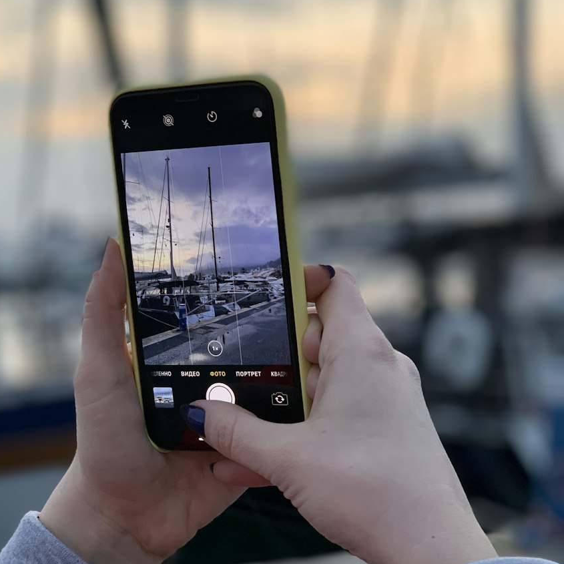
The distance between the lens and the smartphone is 59 cm.
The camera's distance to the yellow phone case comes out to 57 cm.
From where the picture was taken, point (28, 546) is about 59 cm away.
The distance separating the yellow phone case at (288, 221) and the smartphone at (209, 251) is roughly 4 cm.
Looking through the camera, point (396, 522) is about 51 cm away.
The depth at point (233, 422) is 58 cm.
